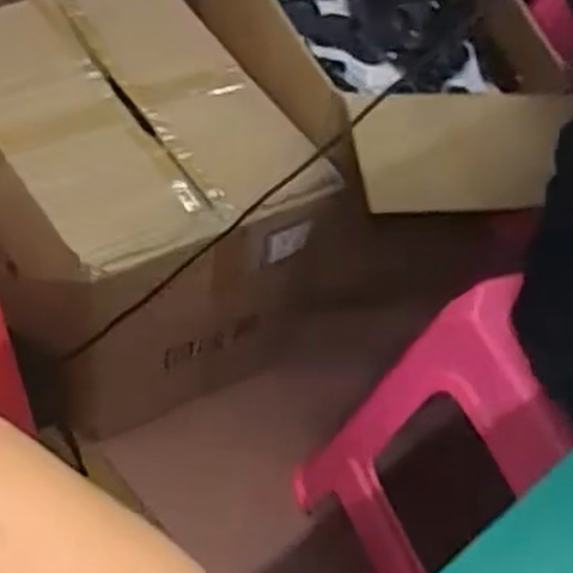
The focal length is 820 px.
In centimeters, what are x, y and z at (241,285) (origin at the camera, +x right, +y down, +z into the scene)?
(-6.4, -0.1, 108.8)

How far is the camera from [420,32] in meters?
1.261

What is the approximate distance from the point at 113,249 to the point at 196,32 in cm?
44.4

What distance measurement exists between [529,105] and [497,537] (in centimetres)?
86.3

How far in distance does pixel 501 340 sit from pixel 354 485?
1.019ft

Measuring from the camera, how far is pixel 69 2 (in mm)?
1224

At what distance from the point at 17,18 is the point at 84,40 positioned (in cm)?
10.3

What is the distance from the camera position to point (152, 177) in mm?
1015

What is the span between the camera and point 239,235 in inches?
40.88

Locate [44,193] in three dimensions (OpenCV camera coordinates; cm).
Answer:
(-28.5, -10.9, 94.0)

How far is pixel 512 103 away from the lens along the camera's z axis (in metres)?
1.152

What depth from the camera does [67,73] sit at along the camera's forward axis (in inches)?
44.24

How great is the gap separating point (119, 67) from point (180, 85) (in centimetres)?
9.2

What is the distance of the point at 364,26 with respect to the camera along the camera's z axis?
4.081ft

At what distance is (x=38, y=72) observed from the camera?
43.89 inches

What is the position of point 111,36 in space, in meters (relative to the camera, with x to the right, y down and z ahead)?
(-0.256, -0.359, 1.183)

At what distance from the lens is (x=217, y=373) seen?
4.384 ft
